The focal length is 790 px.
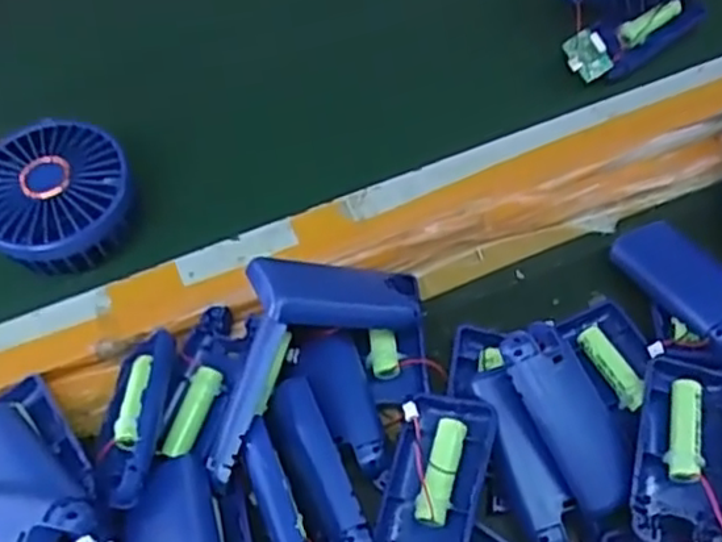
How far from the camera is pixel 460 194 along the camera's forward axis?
463mm

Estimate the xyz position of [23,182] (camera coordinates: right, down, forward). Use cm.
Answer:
(-18.7, -4.9, 44.0)

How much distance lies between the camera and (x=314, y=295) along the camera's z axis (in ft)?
1.288

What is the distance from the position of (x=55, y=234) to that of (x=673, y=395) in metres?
0.338

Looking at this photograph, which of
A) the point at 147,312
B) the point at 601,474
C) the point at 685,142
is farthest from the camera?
the point at 685,142

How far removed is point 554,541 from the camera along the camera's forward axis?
0.364 metres

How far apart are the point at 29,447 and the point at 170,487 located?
0.074 meters

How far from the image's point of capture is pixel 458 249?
18.38 inches

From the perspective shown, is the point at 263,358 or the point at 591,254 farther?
the point at 591,254

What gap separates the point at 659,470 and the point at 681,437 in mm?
19

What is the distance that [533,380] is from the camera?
381 mm

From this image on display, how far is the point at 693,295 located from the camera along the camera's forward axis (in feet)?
1.373

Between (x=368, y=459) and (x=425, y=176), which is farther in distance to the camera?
(x=425, y=176)

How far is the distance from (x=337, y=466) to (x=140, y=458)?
9.1cm

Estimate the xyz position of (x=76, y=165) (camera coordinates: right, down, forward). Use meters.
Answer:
(-0.159, -0.059, 0.445)

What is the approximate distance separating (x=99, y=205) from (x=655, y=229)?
31.9cm

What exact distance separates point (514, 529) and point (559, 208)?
18.8 cm

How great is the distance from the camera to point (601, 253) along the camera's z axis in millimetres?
469

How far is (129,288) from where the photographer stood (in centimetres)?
44.4

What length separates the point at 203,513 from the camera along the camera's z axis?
0.349 m

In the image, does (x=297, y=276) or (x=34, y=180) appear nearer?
(x=297, y=276)

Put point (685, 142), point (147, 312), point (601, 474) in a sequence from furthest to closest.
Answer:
point (685, 142), point (147, 312), point (601, 474)

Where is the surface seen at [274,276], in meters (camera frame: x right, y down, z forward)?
(-0.043, 0.003, 0.389)
